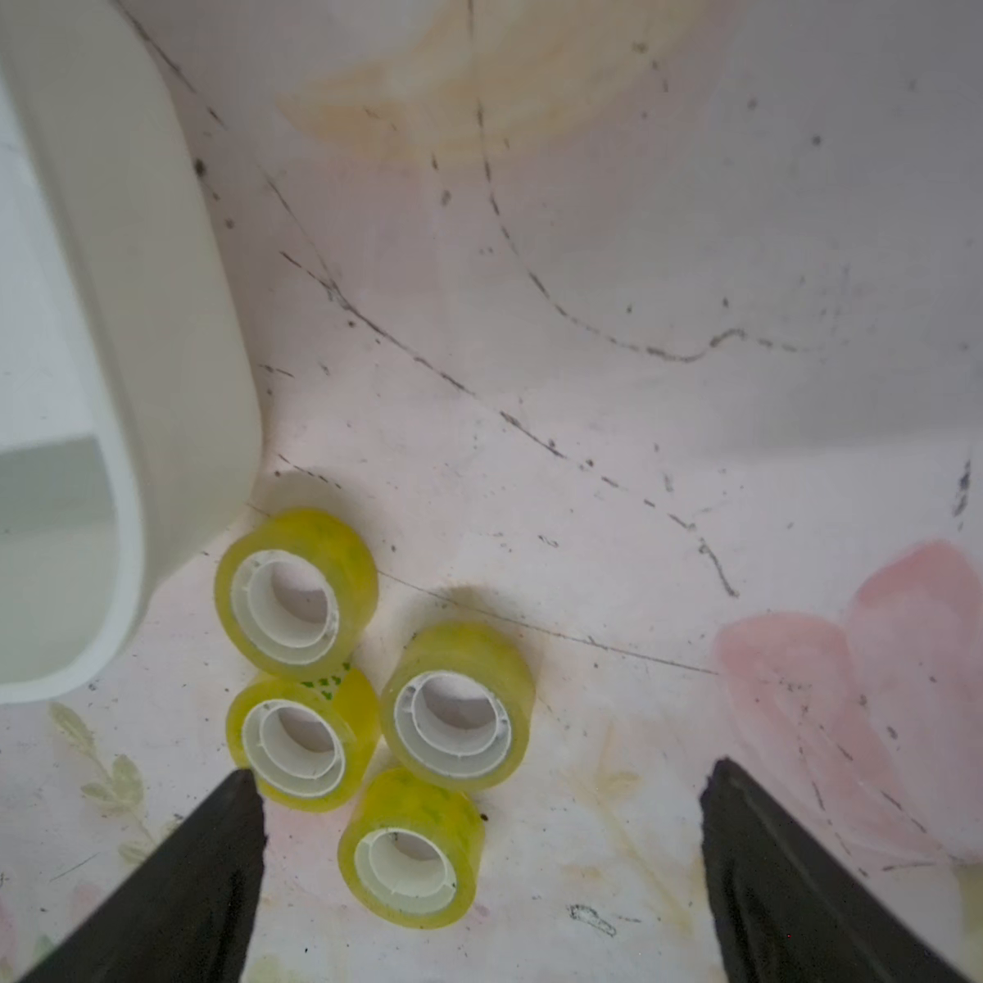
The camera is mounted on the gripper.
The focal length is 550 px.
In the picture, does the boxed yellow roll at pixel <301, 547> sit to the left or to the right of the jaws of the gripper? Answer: Left.
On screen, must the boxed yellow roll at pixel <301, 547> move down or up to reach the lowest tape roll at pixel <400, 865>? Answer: Down.
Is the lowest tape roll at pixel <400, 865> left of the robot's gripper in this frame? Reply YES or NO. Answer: YES.
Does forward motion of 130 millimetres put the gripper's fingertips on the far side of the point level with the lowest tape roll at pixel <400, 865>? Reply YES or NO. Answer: YES.
